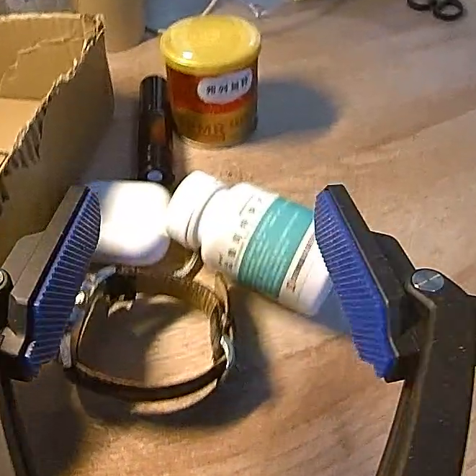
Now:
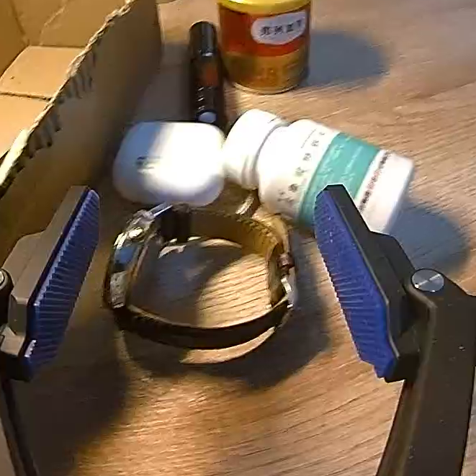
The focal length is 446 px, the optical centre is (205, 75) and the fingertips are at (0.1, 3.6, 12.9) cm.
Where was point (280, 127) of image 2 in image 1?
[221, 190]
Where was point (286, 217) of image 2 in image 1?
[226, 278]
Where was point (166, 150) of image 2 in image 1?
[114, 210]
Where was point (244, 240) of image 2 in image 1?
[188, 298]
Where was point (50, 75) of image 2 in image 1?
[5, 129]
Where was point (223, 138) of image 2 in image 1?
[168, 198]
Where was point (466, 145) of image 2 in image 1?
[415, 195]
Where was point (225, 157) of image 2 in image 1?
[169, 219]
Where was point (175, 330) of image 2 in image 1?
[121, 386]
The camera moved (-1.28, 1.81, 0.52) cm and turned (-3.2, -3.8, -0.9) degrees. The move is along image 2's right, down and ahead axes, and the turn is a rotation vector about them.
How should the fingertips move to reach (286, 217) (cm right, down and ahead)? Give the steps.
In image 1: (226, 278)
Lens distortion: noticeable, but triangulation still works here
Without the rotation = (226, 278) rotated by (3.2, 3.8, 0.9) degrees = (252, 250)
Shift in x = 252 − 286 = -34 px
Pixels from centre = 252 − 205 = 47 px
Depth = (focal length × move right − pixels from centre × move ahead) ÷ shift = (446 × (-1.28) − 47 × 0.52) ÷ (-34) = (-570.88 − 24.44) ÷ (-34) = -595.32 ÷ (-34) = 17.5 cm
Right of the camera ≈ 3.3 cm
Down from the camera ≈ 5.9 cm
Offset = (right, down, depth) − fingertips = (3.3, 5.9, 17.5) − (0.1, 3.6, 12.9) = (3.2, 2.3, 4.6) cm
Between the fingers? no
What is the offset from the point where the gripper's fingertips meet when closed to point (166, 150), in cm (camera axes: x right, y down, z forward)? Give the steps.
In image 1: (114, 210)
Lens distortion: too large to triangulate
Depth ≈ 20.0 cm
Right of the camera = (x − centre x) × depth ÷ focal length = (166 − 205) × 20.0 ÷ 446 = -1.7 cm
Down from the camera = (y − centre y) × depth ÷ focal length = (150 − 75) × 20.0 ÷ 446 = 3.4 cm
Offset = (right, down, depth) − fingertips = (-1.7, 3.4, 20.0) − (0.1, 3.6, 12.9) = (-1.8, -0.2, 7.1) cm
Between the fingers? no
